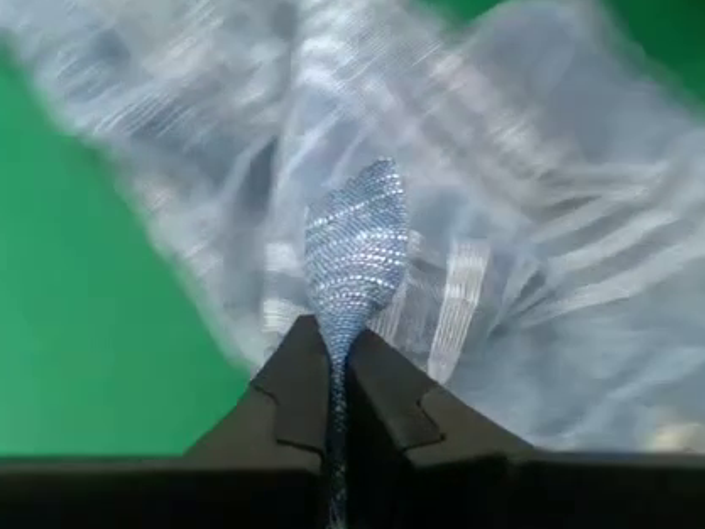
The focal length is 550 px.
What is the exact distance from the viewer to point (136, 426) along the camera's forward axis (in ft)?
0.927

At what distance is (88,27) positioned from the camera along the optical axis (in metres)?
0.299

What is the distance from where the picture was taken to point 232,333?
0.936 ft

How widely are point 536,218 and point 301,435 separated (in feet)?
0.854

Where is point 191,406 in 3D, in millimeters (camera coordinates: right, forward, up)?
(-87, 287, -77)

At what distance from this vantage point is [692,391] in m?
0.287

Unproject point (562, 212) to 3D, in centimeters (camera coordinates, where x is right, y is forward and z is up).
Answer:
(10.7, 30.0, 2.7)

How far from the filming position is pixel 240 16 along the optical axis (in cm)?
30.6

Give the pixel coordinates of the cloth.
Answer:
(354, 259)

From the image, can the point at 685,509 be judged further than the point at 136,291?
No

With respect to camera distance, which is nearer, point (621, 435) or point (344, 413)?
point (344, 413)

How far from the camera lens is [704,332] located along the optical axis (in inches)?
11.51

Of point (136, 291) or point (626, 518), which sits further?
point (136, 291)

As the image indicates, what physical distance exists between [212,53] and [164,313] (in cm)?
15.0

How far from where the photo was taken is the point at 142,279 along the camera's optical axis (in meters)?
0.294

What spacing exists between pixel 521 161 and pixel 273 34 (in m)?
0.154

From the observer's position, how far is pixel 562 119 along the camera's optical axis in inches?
12.27
